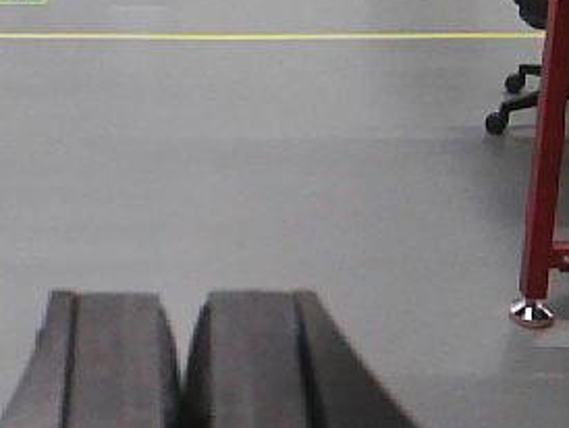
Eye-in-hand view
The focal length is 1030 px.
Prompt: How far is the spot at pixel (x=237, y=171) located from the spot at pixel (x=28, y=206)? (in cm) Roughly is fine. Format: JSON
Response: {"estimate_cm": 52}

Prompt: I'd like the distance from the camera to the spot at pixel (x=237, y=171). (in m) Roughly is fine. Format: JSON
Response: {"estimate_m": 2.50}

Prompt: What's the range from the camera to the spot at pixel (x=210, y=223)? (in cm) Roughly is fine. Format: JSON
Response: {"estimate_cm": 224}

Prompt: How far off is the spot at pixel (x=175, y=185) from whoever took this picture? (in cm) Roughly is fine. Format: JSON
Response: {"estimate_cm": 240}

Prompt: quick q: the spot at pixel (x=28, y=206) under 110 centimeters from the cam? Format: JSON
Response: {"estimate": false}

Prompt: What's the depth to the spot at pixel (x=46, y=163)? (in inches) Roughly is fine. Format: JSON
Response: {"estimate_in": 98}

